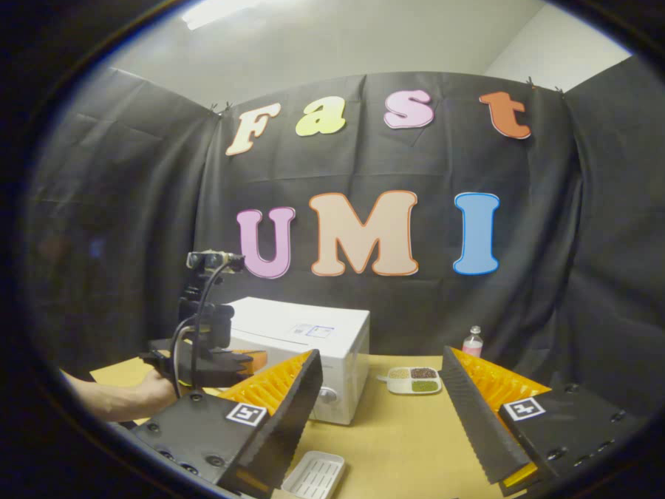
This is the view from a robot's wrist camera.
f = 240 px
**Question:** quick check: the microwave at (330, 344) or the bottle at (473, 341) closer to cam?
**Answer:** The nearer one is the microwave.

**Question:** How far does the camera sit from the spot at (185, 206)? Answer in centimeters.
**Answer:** Approximately 99.5 cm.

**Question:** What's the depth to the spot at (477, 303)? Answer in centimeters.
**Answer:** 68.1 cm from the camera.

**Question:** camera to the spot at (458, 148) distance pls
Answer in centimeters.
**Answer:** I'd say 69.2 cm.

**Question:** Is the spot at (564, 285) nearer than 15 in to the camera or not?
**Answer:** no

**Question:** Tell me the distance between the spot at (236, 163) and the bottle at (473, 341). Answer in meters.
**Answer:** About 1.218 m, straight-line.

